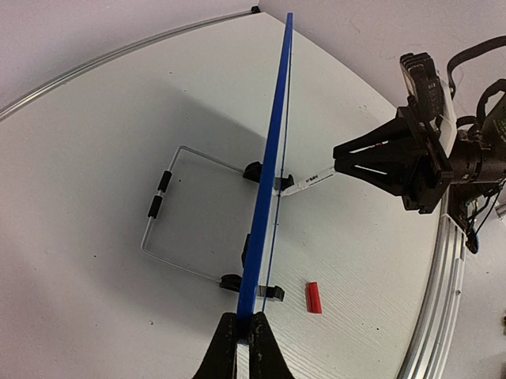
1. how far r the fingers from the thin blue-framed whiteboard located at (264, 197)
roughly 5.0 cm
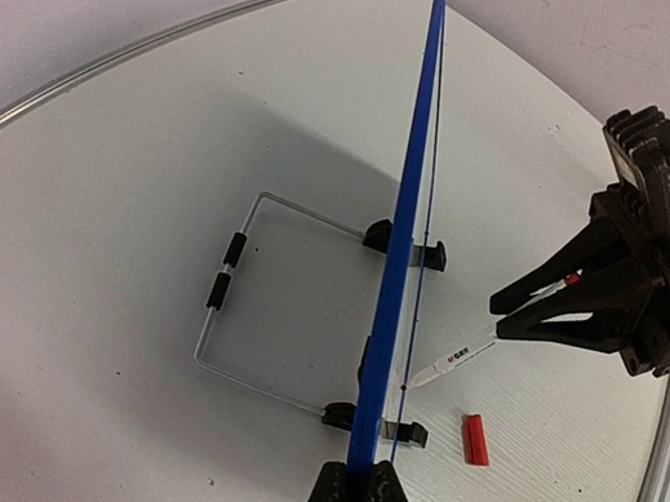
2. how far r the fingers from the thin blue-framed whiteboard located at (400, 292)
roughly 4.5 cm
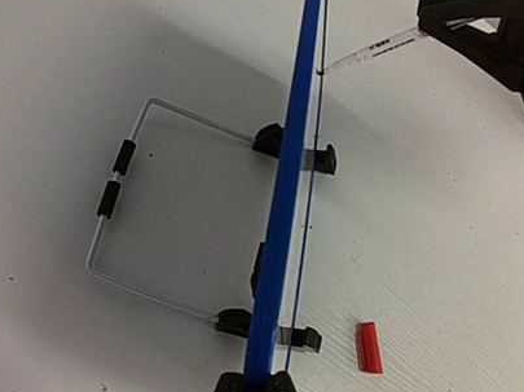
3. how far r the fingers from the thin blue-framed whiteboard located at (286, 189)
roughly 4.8 cm
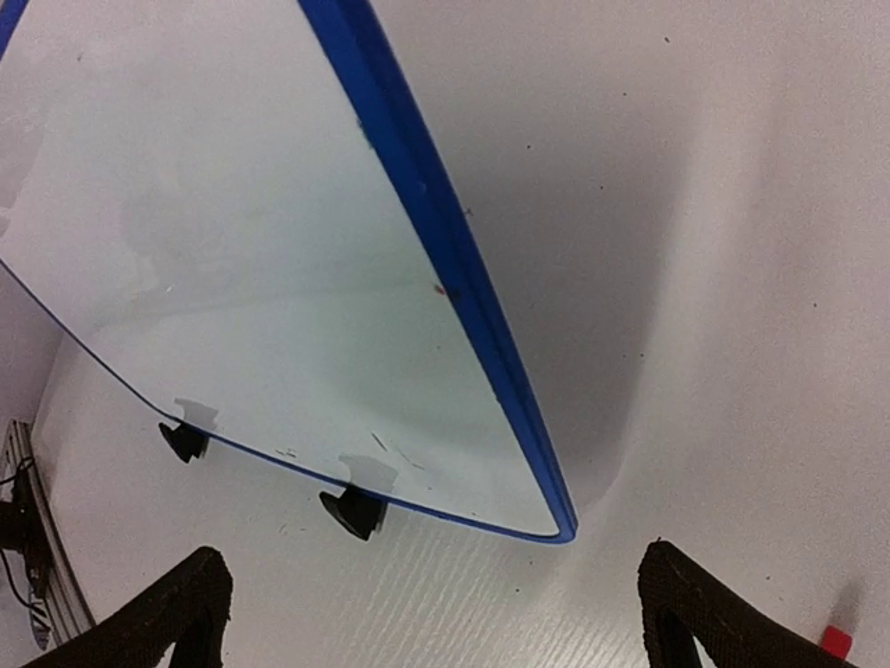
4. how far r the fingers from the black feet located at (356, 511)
roughly 12.3 cm
